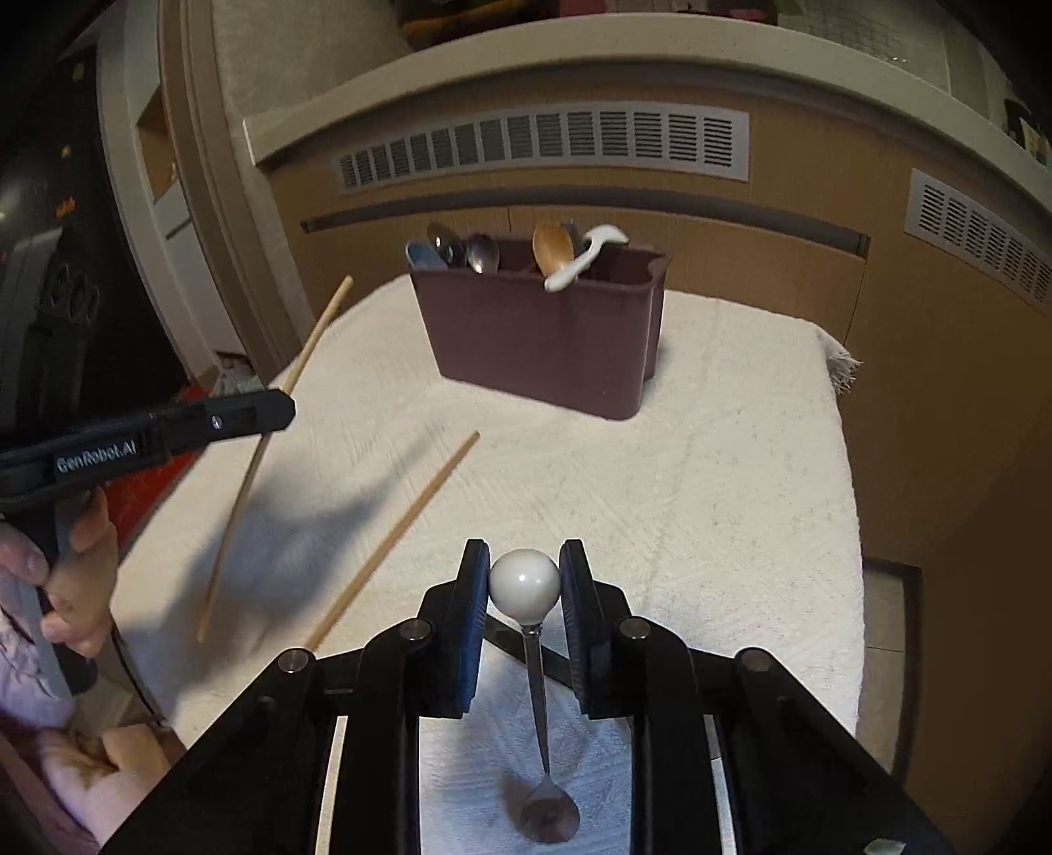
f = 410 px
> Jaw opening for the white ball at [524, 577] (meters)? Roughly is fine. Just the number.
0.02
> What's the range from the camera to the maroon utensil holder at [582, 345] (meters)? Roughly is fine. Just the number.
0.25
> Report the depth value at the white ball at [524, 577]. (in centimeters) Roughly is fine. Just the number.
11
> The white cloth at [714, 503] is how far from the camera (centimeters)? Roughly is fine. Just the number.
23
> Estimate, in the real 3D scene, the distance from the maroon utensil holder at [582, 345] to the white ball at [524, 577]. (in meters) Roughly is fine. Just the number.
0.18
